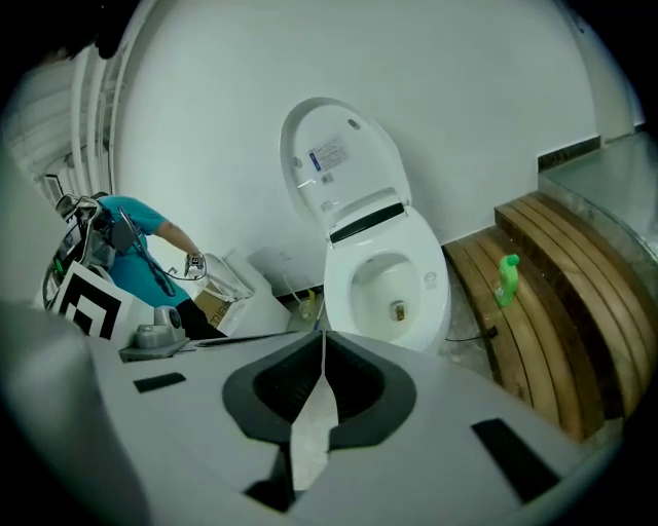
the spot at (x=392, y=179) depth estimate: 488 mm
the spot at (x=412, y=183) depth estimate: 561 mm
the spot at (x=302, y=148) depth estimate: 524 mm
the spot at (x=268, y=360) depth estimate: 66 mm
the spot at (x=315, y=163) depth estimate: 544 mm
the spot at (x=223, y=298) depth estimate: 1021 mm
